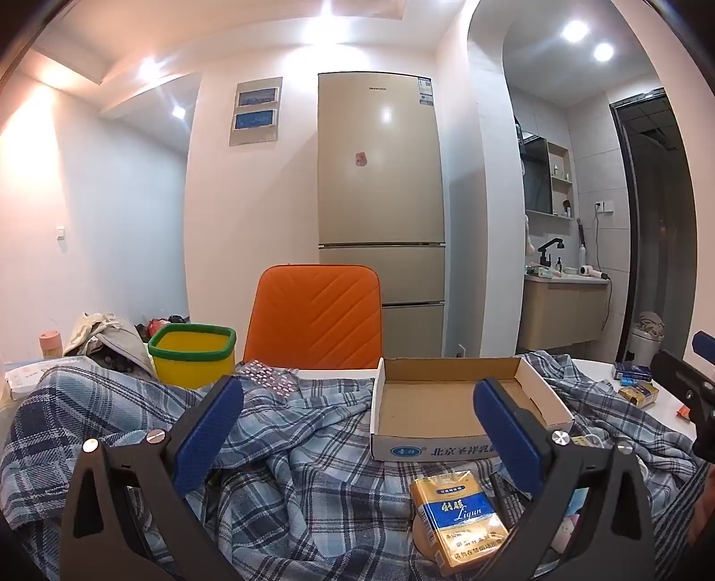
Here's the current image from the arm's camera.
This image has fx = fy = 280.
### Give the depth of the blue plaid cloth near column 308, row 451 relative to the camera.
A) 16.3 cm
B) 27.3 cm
B

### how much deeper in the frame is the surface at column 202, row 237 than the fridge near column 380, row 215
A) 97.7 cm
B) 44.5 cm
B

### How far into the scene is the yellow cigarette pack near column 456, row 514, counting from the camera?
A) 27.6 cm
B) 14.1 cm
B

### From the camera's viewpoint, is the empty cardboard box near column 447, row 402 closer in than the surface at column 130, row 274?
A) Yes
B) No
A

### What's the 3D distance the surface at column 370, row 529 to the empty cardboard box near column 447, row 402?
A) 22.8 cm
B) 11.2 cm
A

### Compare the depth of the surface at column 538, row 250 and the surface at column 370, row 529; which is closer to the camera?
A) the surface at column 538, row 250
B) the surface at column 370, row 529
B

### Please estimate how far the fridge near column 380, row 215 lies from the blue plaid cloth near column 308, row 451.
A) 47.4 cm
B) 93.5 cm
B

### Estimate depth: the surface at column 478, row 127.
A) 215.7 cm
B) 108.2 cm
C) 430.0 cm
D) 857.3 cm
B

